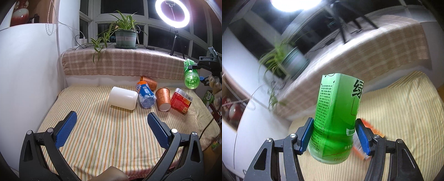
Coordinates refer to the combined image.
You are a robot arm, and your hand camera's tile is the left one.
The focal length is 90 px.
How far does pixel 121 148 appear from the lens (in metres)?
0.190

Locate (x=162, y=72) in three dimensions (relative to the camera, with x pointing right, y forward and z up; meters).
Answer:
(0.290, 0.410, 0.092)

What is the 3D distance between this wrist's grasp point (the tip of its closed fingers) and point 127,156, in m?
0.149

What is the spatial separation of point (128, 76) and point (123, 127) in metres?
0.274

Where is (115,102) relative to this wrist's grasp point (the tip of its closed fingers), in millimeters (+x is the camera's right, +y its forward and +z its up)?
(15, 172, -15)

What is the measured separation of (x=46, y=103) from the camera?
1.097ft

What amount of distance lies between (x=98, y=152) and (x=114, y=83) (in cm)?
36.0

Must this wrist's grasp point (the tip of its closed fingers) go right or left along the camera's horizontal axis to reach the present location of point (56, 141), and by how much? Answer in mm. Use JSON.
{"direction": "left", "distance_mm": 49}

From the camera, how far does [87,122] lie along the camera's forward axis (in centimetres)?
26.6

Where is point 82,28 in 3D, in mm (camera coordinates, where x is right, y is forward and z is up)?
(-311, 703, 641)

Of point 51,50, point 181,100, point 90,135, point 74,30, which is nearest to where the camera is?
point 90,135

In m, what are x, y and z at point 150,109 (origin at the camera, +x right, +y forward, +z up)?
(0.155, 0.311, -0.086)

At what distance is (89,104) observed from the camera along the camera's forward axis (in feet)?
1.136

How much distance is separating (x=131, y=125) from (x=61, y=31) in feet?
1.961

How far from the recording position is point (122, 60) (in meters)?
0.402

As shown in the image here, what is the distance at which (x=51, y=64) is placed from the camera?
35.2 cm

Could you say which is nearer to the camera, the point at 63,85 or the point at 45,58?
the point at 45,58

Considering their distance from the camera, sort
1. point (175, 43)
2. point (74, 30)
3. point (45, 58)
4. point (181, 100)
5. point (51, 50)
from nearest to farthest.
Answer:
point (181, 100) → point (45, 58) → point (51, 50) → point (175, 43) → point (74, 30)

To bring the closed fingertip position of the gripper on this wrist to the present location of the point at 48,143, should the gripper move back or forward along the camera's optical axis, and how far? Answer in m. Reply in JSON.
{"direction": "back", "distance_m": 0.087}

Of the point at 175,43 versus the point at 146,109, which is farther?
the point at 175,43

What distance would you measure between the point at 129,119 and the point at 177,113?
223 mm

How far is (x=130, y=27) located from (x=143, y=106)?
438 mm

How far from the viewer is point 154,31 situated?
86.7 centimetres

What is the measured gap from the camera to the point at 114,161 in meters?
0.155

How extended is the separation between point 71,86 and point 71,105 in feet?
0.561

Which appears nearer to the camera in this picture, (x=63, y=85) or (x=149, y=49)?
(x=63, y=85)

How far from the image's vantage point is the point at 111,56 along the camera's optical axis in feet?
1.303
